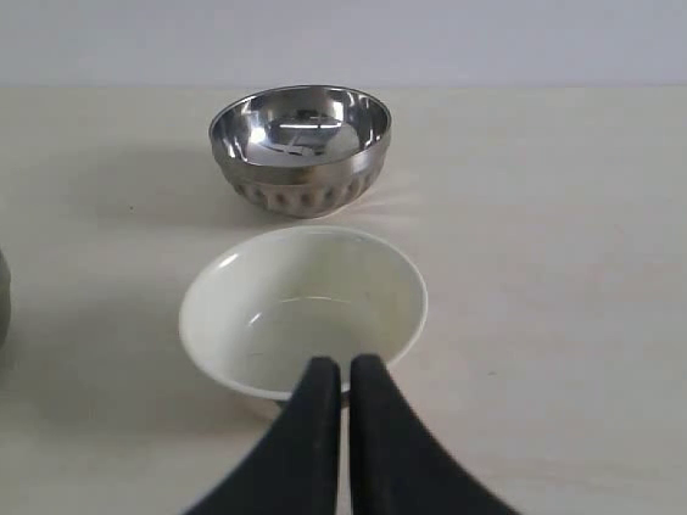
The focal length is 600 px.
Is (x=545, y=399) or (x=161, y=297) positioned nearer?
(x=545, y=399)

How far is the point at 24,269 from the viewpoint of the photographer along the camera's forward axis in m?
0.434

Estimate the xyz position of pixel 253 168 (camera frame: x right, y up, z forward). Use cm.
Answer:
(-6.2, 6.1, 41.1)

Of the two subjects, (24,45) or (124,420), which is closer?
(124,420)

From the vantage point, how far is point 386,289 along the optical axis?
1.121ft

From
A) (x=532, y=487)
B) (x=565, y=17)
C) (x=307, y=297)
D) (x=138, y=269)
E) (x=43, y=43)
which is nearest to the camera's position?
(x=532, y=487)

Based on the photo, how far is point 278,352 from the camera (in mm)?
352

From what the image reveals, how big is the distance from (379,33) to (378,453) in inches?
23.99

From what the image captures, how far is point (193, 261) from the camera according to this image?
43.1 cm

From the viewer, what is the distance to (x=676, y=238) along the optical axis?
42.3cm

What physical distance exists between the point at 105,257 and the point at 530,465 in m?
0.318

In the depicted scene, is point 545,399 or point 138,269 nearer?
point 545,399

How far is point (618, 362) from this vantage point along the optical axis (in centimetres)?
33.8

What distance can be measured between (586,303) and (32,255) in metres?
0.388

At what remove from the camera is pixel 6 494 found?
0.293 m

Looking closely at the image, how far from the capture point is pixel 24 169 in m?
0.554

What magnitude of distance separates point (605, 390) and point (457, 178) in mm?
230

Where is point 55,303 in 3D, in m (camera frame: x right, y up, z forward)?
(-0.190, -0.030, 0.403)

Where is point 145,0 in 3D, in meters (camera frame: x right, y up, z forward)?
(-0.211, 0.274, 0.638)

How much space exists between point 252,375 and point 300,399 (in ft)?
0.821

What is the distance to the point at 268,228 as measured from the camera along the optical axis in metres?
0.459

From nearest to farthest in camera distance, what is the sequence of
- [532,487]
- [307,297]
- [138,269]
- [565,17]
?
[532,487]
[307,297]
[138,269]
[565,17]

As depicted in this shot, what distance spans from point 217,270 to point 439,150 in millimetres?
279
